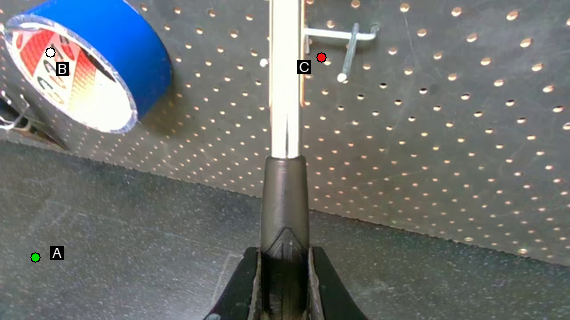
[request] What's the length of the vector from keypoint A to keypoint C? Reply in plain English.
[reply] The direct distance between keypoint A and keypoint C works out to 42.4 centimetres.
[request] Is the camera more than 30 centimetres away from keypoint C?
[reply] No.
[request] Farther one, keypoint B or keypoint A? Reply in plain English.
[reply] Between keypoint A and keypoint B, the one that lies farther from the camera is keypoint A.
